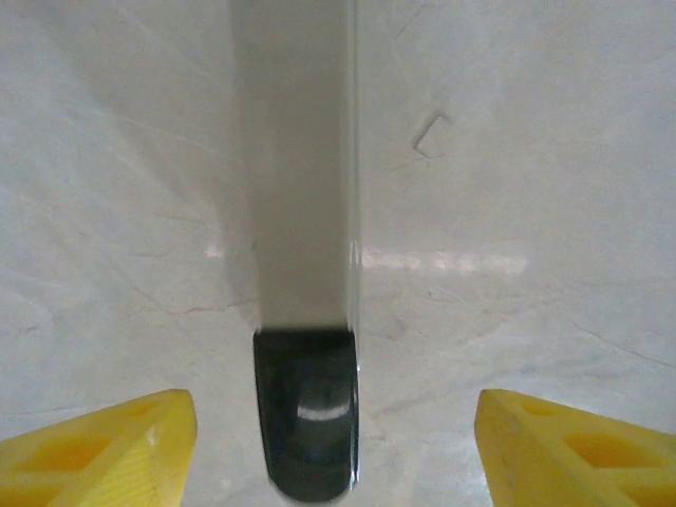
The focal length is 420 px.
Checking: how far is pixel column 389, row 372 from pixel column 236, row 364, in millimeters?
approx 67 mm
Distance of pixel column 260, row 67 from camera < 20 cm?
yes
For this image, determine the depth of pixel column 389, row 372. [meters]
I'd estimate 0.181 m.
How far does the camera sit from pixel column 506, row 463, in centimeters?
That's 7.9 cm.
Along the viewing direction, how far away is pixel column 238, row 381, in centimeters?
Around 18.6 cm.
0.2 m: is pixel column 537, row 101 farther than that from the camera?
no
